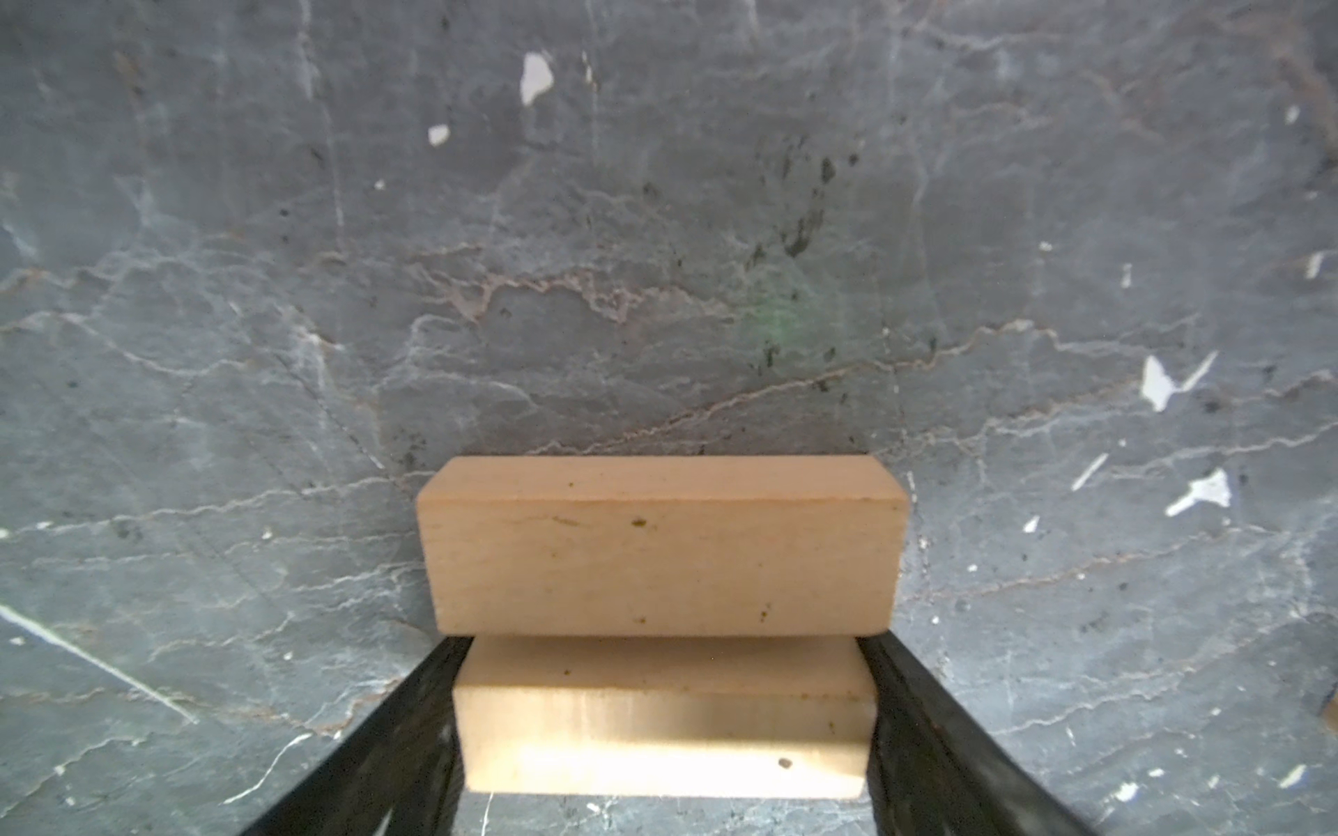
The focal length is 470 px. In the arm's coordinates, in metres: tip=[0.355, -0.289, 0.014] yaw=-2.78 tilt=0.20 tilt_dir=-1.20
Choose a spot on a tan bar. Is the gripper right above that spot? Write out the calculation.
Tan bar: at (663, 723)
Going straight down, the gripper lands at: (664, 666)
Error right in the image ≈ 0.000 m
Error up in the image ≈ 0.004 m
Image right, in the arm's axes = (cos(yaw), sin(yaw)) = (cos(-2.78), sin(-2.78)) = (-0.935, -0.354)
Image up, in the arm's axes = (-sin(yaw), cos(yaw)) = (0.354, -0.935)
Move = error right · image right + error up · image up = 0.000 · (-0.935, -0.354) + 0.004 · (0.354, -0.935) = (0.001, -0.004) m
Goal = tip + move = (0.355, -0.289) + (0.001, -0.004) = (0.356, -0.293) m
Length of the move = √(0.001² + (-0.004)²) = 0.004 m
Lined up (within 0.02 m)? 0.004 < 0.02, so yes
